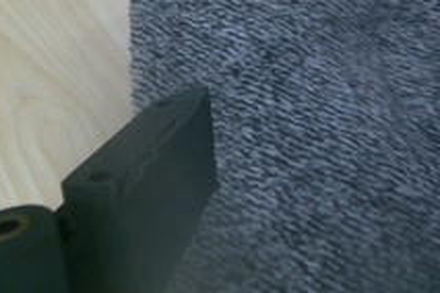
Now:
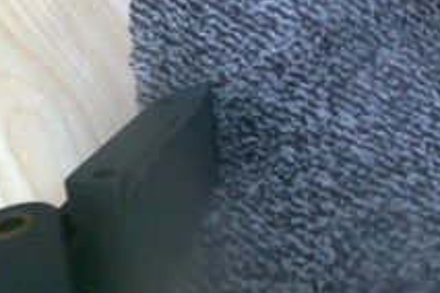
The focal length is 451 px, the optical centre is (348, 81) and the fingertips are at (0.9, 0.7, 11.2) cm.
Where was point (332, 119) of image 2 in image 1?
[276, 105]
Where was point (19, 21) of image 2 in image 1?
[46, 58]
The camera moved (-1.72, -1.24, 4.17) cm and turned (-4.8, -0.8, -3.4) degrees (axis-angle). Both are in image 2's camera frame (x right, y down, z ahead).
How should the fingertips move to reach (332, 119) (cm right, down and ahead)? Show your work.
Match in image 1: (276, 105)
Lens distortion: small
With the camera's turn undone = (276, 105) rotated by (4.8, 0.8, 3.4) degrees = (282, 63)
Disparity in y = 63 - 119 = -56 px
Pixels from centre = 63 - 81 = -18 px
Depth = (focal length × move down - pixels from centre × move ahead) / disparity = (451 × (-1.24) - (-18) × 4.17) / (-56) = (-559.24 - (-75.06)) / (-56) = -484.18 / (-56) = 8.6 cm
Right of the camera = (x - centre x) × depth / focal length = (332 - 348) × 8.6 / 451 = -0.3 cm
Down from the camera = (y - centre y) × depth / focal length = (119 - 81) × 8.6 / 451 = 0.7 cm
Offset = (right, down, depth) - fingertips = (-0.3, 0.7, 8.6) - (0.9, 0.7, 11.2) = (-1.2, 0.0, -2.6) cm
Between the fingers? yes
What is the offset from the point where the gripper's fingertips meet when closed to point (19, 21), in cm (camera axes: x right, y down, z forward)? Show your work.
Match in image 1: (46, 58)
Lens distortion: small
With the camera's turn undone = (46, 58) rotated by (4.8, 0.8, 3.4) degrees = (55, 3)
Disparity in x = 55 - 19 = 36 px
Pixels from centre = 55 - 348 = -293 px
Depth = (focal length × move right - pixels from centre × move ahead) / disparity = (451 × (-1.72) - (-293) × 4.17) / 36 = (-775.72 - (-1221.81)) / 36 = 446.09 / 36 = 12.4 cm
Right of the camera = (x - centre x) × depth / focal length = (19 - 348) × 12.4 / 451 = -9.0 cm
Down from the camera = (y - centre y) × depth / focal length = (21 - 81) × 12.4 / 451 = -1.6 cm
Offset = (right, down, depth) - fingertips = (-9.0, -1.6, 12.4) - (0.9, 0.7, 11.2) = (-9.9, -2.3, 1.2) cm
Between the fingers? no
